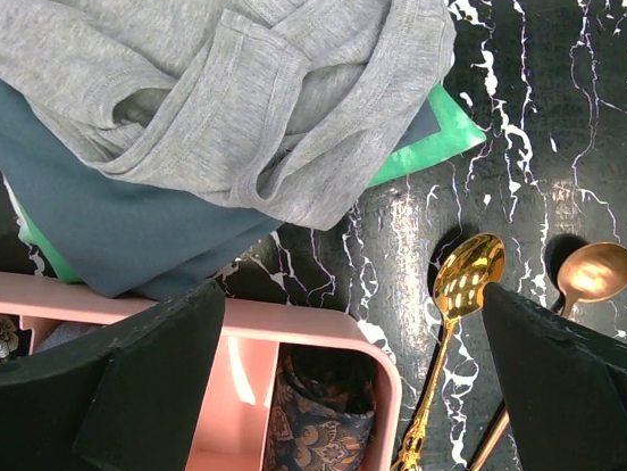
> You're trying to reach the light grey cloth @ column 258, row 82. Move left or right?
Left
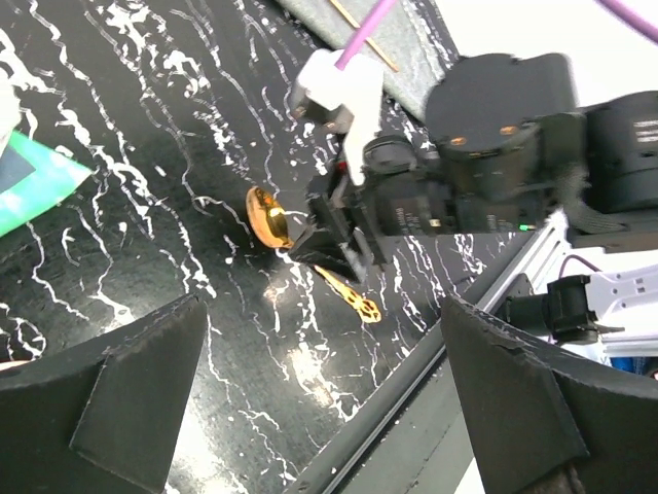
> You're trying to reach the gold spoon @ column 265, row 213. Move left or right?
Left
